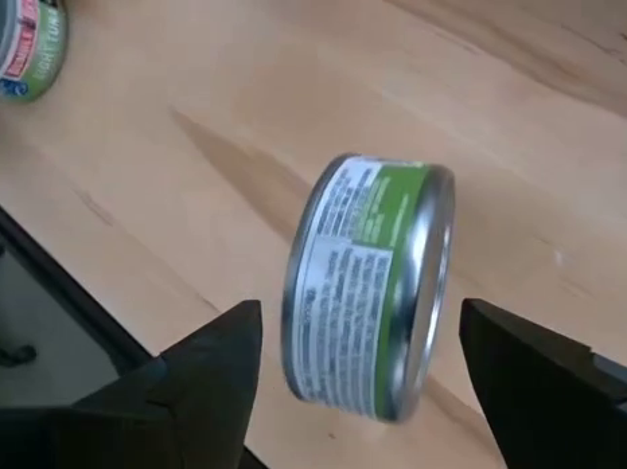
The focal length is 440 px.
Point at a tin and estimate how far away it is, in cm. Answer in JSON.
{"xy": [369, 250], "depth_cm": 11.0}
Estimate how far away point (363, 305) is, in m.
0.108
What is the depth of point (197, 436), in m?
0.066
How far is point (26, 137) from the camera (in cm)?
27.8
